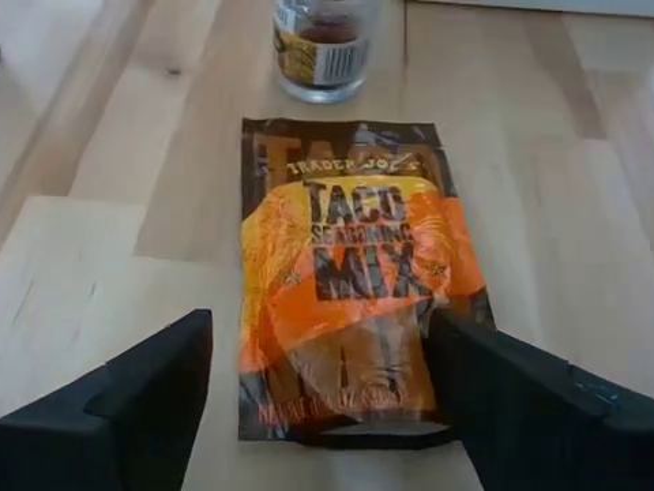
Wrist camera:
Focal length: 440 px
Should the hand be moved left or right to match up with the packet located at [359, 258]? right
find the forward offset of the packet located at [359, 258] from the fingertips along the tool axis about 3.1 cm
